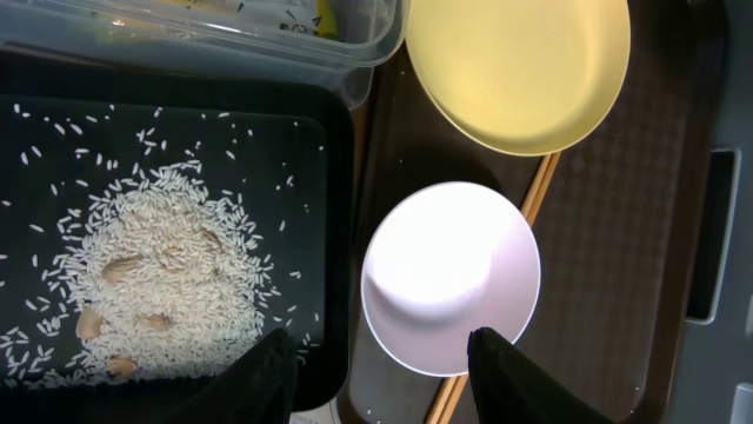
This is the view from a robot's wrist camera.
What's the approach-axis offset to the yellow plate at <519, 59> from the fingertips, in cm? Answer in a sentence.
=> The forward distance from the fingertips along the tool axis to the yellow plate at <519, 59> is 24.0 cm.
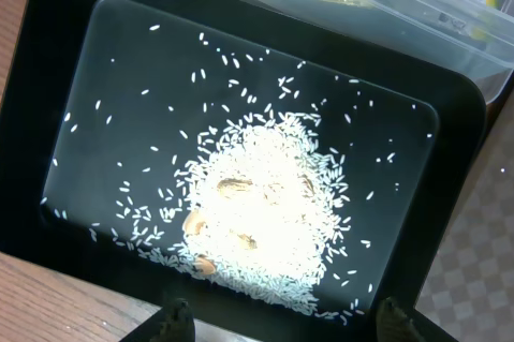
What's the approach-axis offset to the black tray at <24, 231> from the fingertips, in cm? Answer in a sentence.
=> The forward distance from the fingertips along the tool axis to the black tray at <24, 231> is 12.4 cm.
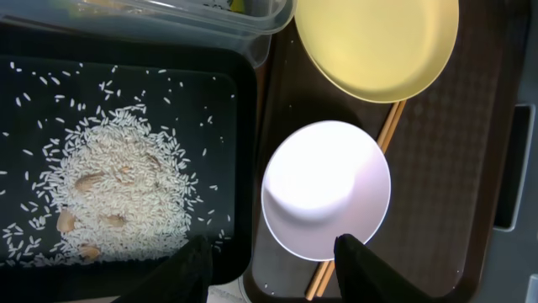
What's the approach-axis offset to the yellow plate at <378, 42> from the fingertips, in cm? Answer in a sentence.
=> The forward distance from the fingertips along the tool axis to the yellow plate at <378, 42> is 23.4 cm.
